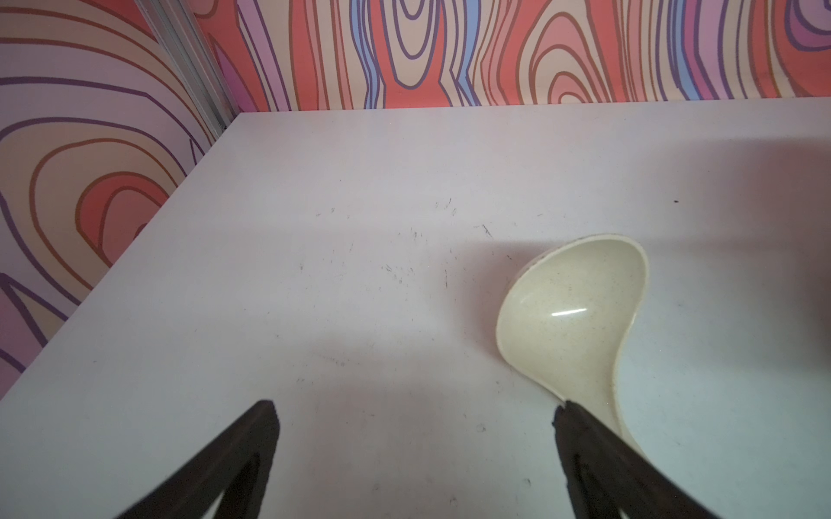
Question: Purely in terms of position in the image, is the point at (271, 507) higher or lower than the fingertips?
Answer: lower

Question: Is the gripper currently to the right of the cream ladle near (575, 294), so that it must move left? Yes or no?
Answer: no

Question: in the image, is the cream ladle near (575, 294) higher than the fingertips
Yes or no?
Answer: yes

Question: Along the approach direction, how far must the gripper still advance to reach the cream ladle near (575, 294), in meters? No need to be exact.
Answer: 0.09

